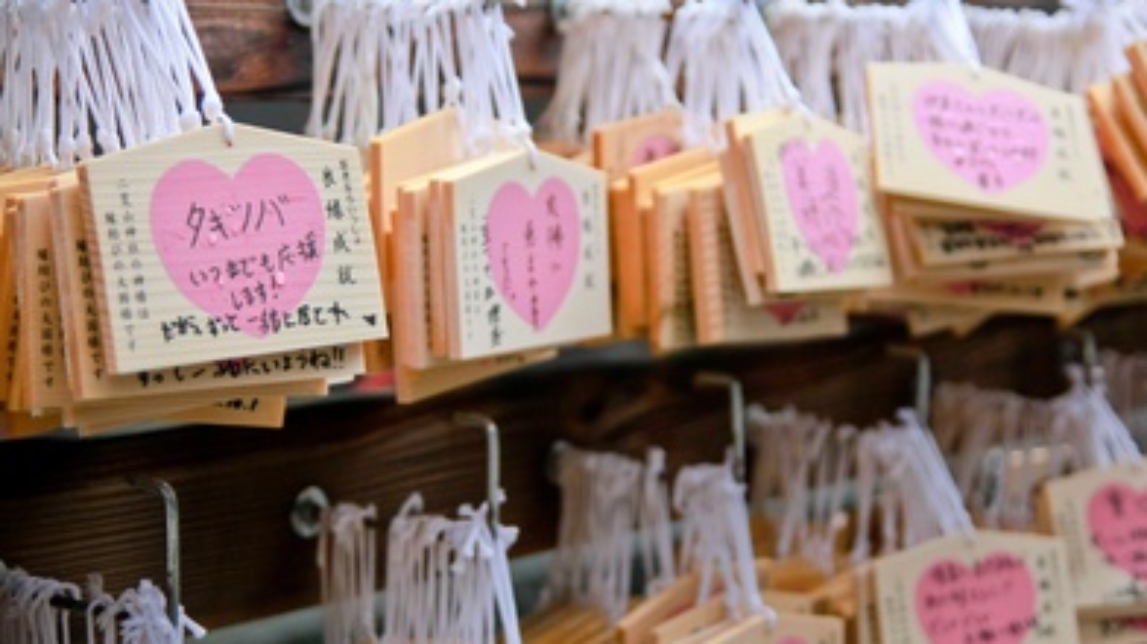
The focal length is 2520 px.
Operator: How much does the small wooden tag at pixel column 168, row 376 measure along its longest side? Round it. Spell it out.
Robot: Twelve centimetres
Operator: Which one is less deep in the scene, the white string at pixel column 727, row 57 or the metal hook at pixel column 168, row 540?
Robot: The metal hook
Operator: how far is the white string at pixel column 727, row 57 from the knotted white string at pixel column 610, row 65 in real life
Round it. Spell it out.
Robot: Seven centimetres
